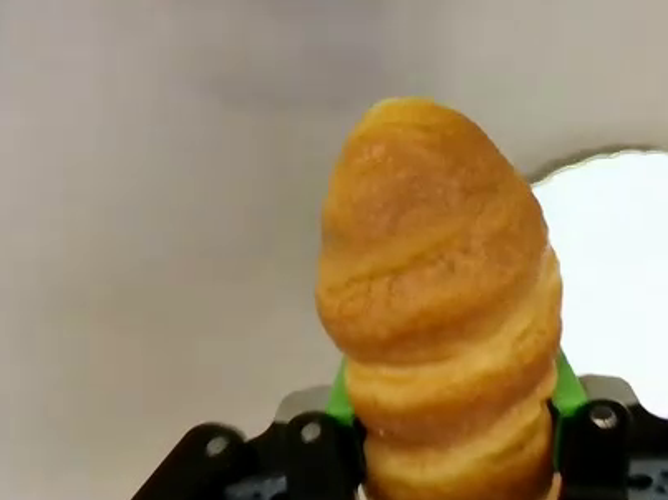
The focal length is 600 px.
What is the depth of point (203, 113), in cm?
28.8
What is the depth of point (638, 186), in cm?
31.4
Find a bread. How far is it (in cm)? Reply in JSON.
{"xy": [438, 287], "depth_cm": 9.7}
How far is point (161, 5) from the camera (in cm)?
27.1
